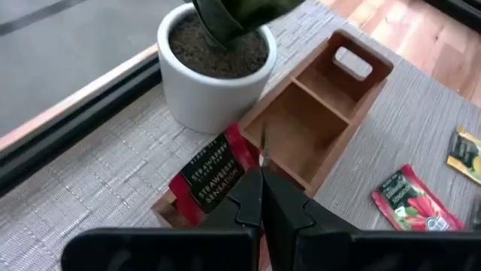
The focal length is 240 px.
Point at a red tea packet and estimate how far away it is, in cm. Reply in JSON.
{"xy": [201, 184], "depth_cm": 15.7}
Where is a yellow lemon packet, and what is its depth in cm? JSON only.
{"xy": [464, 144], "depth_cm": 29.4}
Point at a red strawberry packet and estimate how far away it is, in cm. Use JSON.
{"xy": [411, 207], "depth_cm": 23.9}
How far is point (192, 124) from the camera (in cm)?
22.5
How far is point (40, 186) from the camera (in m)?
0.187
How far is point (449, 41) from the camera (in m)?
0.400
